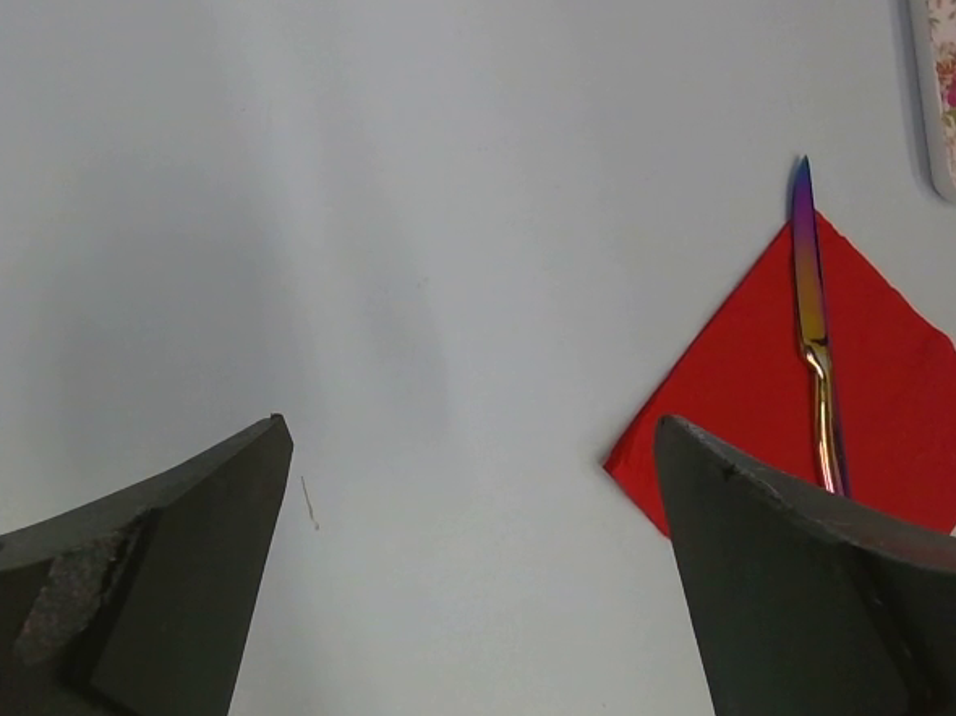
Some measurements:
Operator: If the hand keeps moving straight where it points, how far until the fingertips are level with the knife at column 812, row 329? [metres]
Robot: 0.155 m.
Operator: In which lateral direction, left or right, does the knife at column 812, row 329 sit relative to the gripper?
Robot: Right.
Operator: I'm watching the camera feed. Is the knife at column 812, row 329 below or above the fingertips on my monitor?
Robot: Above.
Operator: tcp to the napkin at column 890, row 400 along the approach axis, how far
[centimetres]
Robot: 13.1 cm.
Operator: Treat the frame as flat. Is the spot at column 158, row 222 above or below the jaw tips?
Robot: Above.
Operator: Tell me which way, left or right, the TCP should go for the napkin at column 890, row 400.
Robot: Right.
